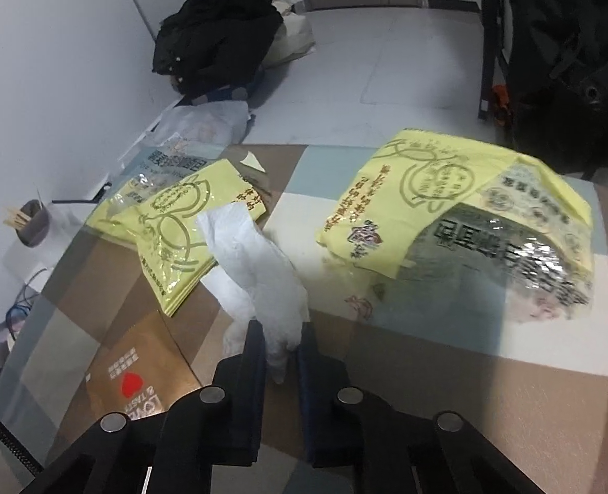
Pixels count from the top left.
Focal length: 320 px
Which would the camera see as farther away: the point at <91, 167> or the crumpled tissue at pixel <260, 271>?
point at <91, 167>
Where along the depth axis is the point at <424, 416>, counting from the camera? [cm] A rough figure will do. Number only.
11
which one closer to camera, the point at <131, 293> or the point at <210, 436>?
point at <210, 436>
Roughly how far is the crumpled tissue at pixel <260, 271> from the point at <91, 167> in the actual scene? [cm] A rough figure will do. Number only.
107
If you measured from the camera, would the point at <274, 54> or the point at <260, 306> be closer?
point at <260, 306>
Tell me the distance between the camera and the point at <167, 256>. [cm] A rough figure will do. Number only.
16
